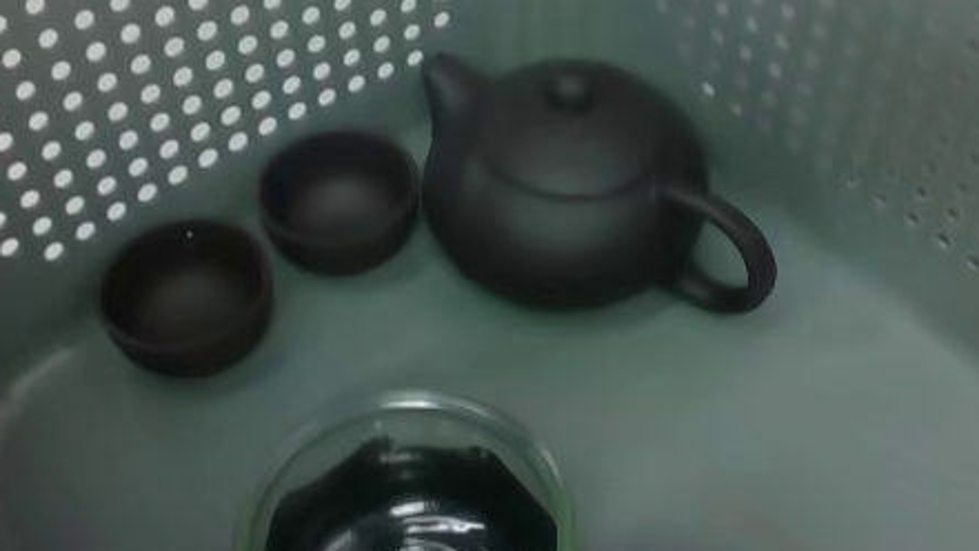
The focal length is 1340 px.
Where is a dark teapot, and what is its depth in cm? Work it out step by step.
Pixel: (564, 172)
Endpoints: (597, 304), (603, 64)
Size in pixels = sqrt((603 - 597)**2 + (304 - 64)**2) = 240 px
True size ~ 7.3 cm
Distance from the camera = focal length * true size / size in pixels = 1340 * 7.3 / 240 = 40.8 cm
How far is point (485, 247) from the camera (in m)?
0.383
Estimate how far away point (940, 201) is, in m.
0.361
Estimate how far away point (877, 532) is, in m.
0.348
